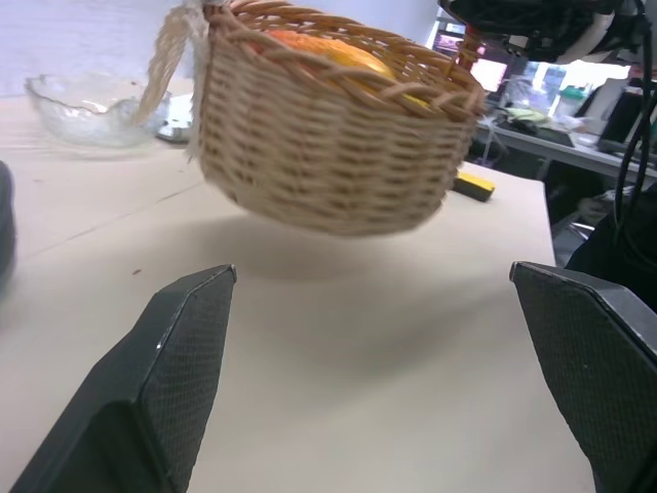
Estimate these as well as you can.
What's the z-distance of the surface at <470, 75> from the camera? (Unit: cm) Number only.
31
How far is the surface at <434, 142> from me, looking through this camera? (Unit: cm) Number only.
24
Work out how far the surface at <627, 466> is from the surface at <176, 287>. (Unit: cm) Number only.
8
How far is the surface at <343, 128> from the surface at <434, 142>? (Unit: cm) Number only.
6
What's the camera's distance to the surface at <617, 291>? (Unit: cm) Number only.
7
Find the real distance, not the image one, between the surface at <591, 413> and the surface at <617, 291>. (Unit: cm) Number only.
2
Is the distance from the camera to the surface at <343, 128> greater than the distance to the surface at <591, 413>? Yes or no?
Yes.
What's the distance to the surface at <627, 466> from the camera position? (Unit: cm) Number only.
6
